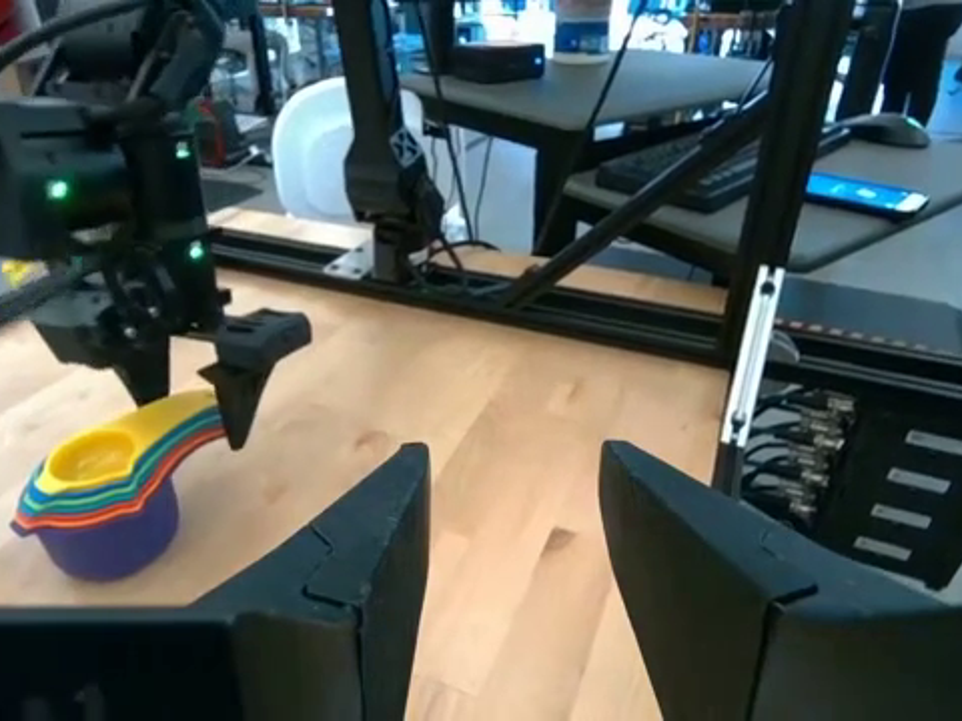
In the gripper frame, the vertical correction needed to align with the nested coloured plastic measuring cups near <107, 493> is 145 mm down.
The nested coloured plastic measuring cups near <107, 493> lies to the gripper's left.
Along the camera's viewing axis, the nested coloured plastic measuring cups near <107, 493> is 380 mm out.
